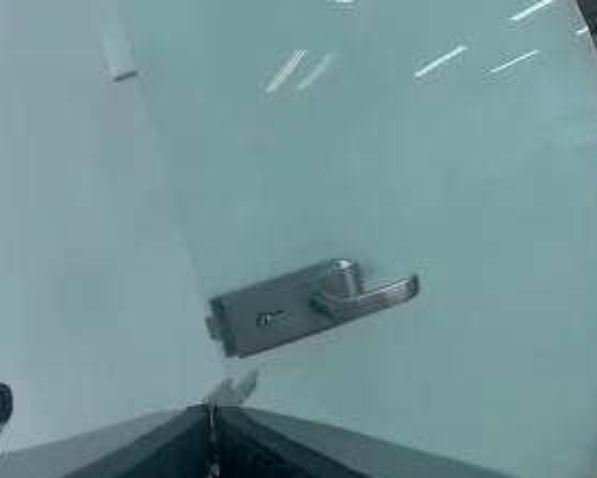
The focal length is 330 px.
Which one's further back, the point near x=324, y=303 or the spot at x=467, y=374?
The farther one is the spot at x=467, y=374.
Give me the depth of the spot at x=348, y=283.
Its depth is about 37.9 centimeters.
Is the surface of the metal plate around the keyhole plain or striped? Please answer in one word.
Plain.
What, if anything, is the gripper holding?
The gripper does not appear to be holding anything.
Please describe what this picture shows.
The picture shows a tilted view of a pale greenish glass door with a metal lever handle and lock, with the dark tips of a gripper at the bottom edge.
